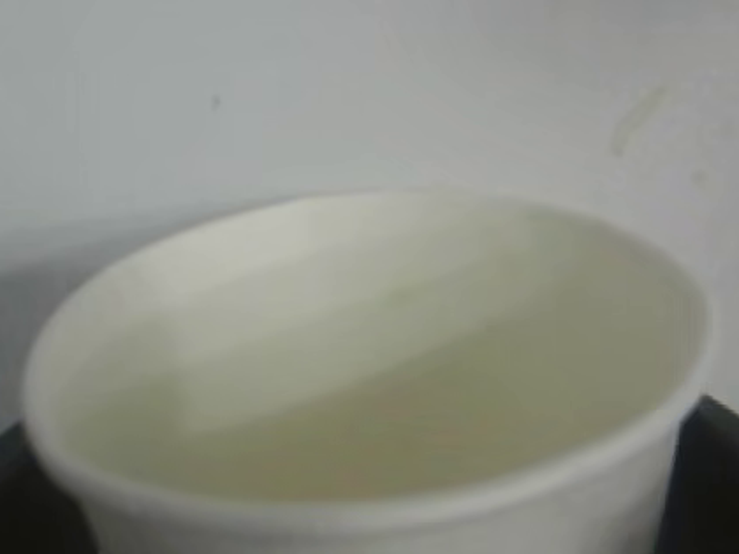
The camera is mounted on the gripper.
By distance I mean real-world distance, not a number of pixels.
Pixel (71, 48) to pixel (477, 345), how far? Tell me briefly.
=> About 0.077 meters apart.
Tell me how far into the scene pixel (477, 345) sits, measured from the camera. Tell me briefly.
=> Approximately 0.137 meters.
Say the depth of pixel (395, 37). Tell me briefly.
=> The depth is 0.137 meters.
